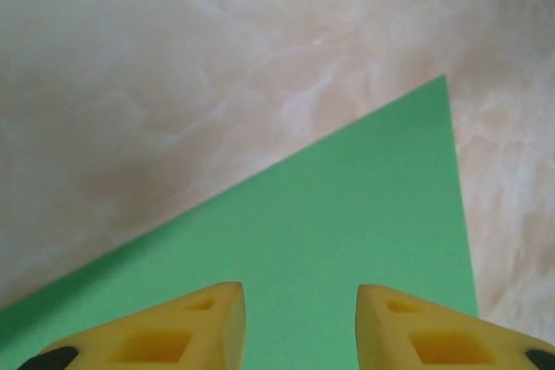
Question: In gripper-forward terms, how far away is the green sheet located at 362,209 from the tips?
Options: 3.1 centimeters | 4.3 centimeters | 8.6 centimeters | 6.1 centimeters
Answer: 6.1 centimeters

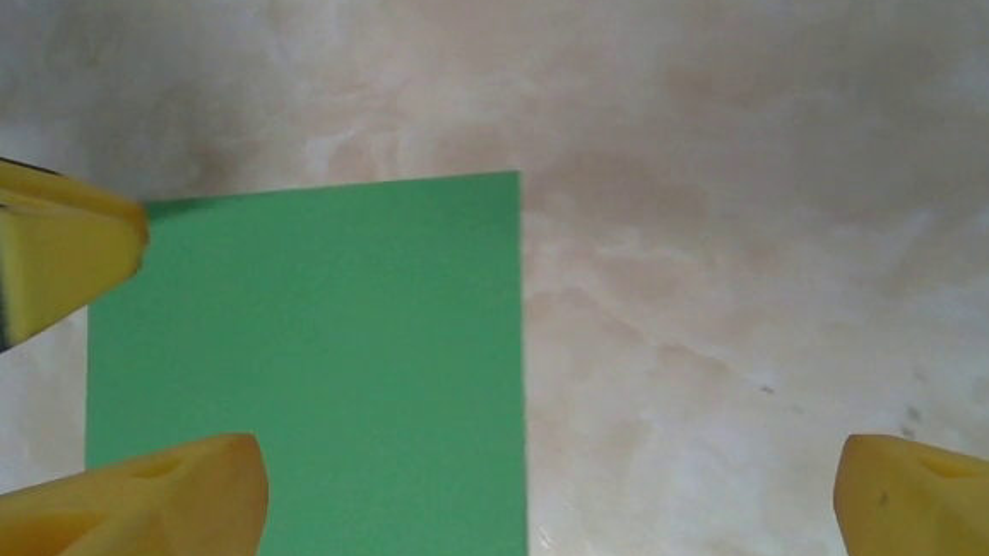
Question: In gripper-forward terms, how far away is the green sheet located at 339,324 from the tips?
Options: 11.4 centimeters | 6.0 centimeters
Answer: 11.4 centimeters

